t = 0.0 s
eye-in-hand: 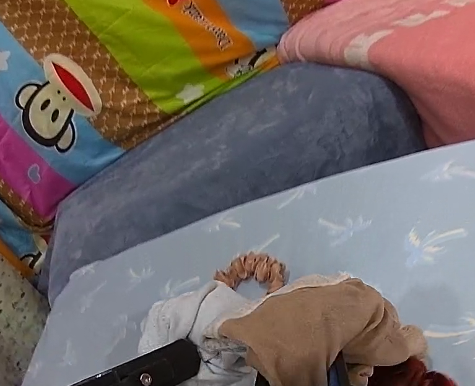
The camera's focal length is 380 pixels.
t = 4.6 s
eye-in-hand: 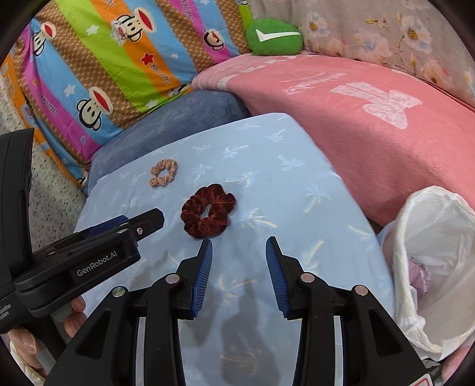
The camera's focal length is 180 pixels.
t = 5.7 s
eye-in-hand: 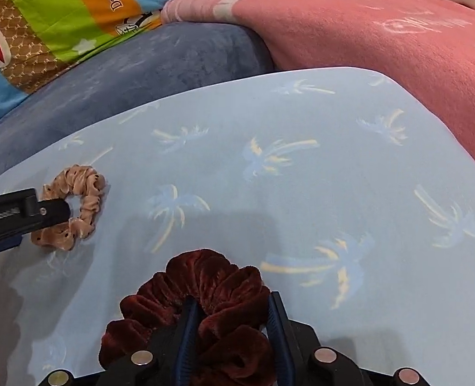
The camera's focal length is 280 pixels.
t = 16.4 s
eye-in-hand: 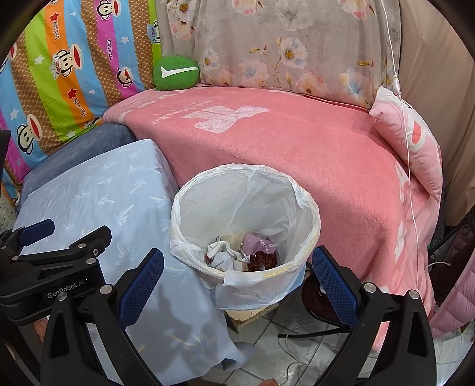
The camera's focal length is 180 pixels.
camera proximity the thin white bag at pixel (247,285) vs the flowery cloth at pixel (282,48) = thin white bag
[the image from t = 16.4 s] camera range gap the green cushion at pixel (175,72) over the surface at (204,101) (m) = 0.297
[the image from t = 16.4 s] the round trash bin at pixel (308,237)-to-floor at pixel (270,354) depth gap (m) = 0.377
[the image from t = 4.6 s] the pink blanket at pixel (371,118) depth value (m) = 0.262
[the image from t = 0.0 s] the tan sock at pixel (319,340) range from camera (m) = 0.118
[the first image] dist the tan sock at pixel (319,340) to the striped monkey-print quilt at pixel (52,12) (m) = 0.858
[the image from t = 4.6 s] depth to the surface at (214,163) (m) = 0.353
